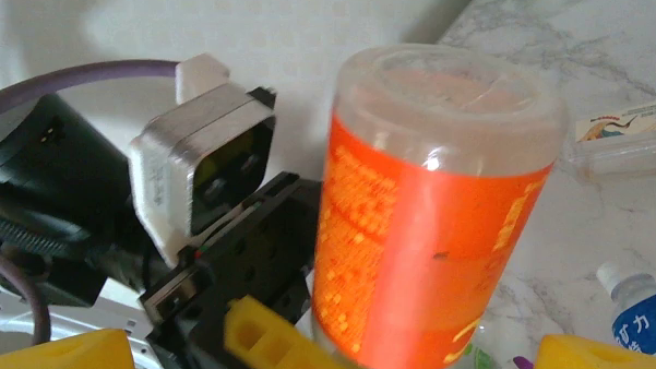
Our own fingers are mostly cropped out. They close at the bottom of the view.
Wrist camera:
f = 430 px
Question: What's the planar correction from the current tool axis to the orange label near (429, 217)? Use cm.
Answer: right by 2.1 cm; up by 2.6 cm

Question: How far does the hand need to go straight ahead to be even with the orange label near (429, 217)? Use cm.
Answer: 1.4 cm

